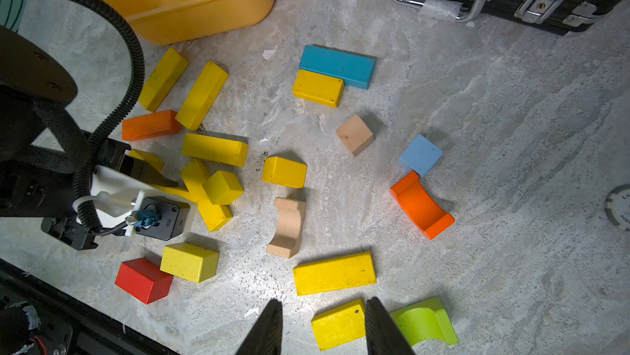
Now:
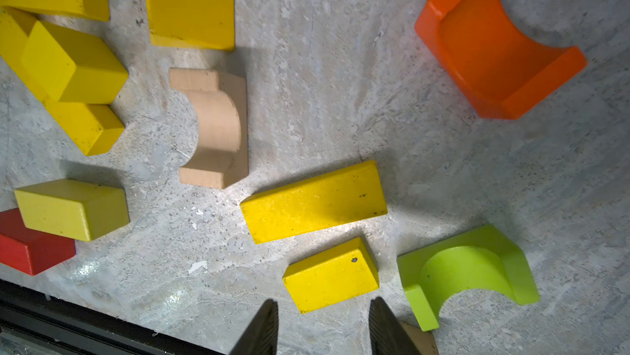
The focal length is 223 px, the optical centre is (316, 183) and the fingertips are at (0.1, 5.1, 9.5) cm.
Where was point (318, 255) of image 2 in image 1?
[334, 309]
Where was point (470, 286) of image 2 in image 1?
[427, 336]
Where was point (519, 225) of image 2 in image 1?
[452, 299]
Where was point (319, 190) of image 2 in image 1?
[339, 265]
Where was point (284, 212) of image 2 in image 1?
[318, 276]
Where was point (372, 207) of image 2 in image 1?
[367, 278]
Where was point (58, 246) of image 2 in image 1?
[164, 287]
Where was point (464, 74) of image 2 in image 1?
[410, 216]
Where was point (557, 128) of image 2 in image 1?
[461, 245]
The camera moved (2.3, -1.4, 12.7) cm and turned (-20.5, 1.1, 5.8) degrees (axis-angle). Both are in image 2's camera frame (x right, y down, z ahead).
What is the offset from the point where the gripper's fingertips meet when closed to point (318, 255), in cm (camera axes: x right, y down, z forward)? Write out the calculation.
Same point in image 1: (334, 309)
Lens distortion: small, but non-square pixels can throw off triangulation
Estimated depth ~ 15.9 cm
Right of the camera ~ 0.1 cm
Down from the camera ~ 4.8 cm
Offset = (right, down, depth) - fingertips = (0.1, 4.8, 15.9) - (0.1, 5.1, 9.5) = (0.0, -0.3, 6.4) cm
If I closed now, would that point be between the fingertips? no
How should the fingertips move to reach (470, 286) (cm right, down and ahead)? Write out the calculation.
Same point in image 1: (427, 336)
Lens distortion: small, but non-square pixels can throw off triangulation
Estimated depth ~ 13.9 cm
Right of the camera ~ 9.6 cm
Down from the camera ~ 6.0 cm
Offset = (right, down, depth) - fingertips = (9.6, 6.0, 13.9) - (0.1, 5.1, 9.5) = (9.5, 0.9, 4.4) cm
If I closed now, would that point be between the fingertips? no
